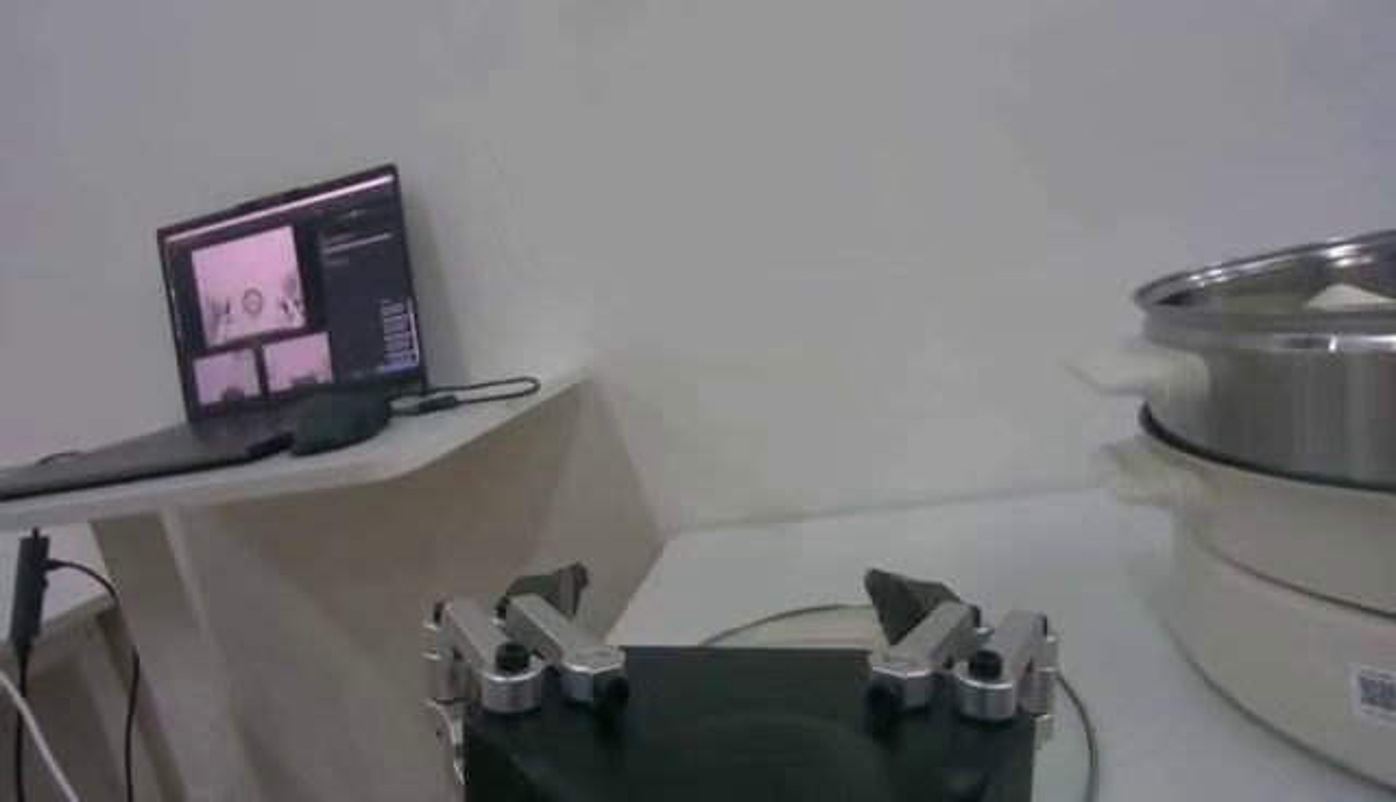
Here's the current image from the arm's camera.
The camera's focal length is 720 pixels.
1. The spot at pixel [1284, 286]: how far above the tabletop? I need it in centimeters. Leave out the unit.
20.2
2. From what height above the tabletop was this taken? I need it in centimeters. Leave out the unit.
30.7
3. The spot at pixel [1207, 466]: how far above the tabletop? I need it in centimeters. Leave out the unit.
14.8
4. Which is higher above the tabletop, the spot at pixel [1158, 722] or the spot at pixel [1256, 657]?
spot at pixel [1256, 657]
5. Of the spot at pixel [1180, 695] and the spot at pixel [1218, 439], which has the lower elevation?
spot at pixel [1180, 695]
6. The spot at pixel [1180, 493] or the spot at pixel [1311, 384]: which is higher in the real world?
spot at pixel [1311, 384]
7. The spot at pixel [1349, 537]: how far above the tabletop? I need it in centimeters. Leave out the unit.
13.0
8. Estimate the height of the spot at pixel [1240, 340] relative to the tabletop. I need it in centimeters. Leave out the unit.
21.2
